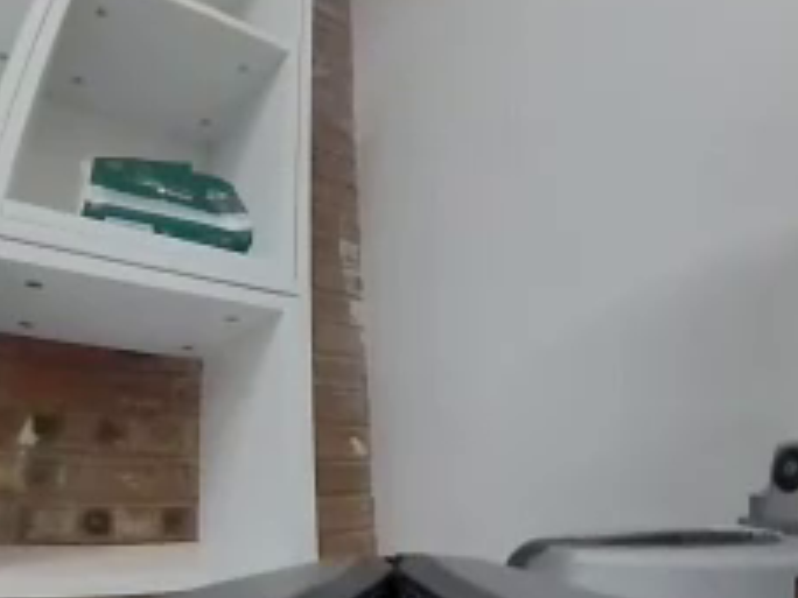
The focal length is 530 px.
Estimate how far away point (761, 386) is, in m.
0.47
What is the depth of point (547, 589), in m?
0.09
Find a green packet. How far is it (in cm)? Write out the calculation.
Location: (166, 204)
Edge pixels: (84, 182), (245, 214)
Apparent size = sqrt((245 - 84)^2 + (214 - 182)^2) = 164 px
Actual size ≈ 15.7 cm
Depth = focal length * actual size / apparent size = 530 * 15.7 / 164 = 50.7 cm
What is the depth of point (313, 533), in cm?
45.6
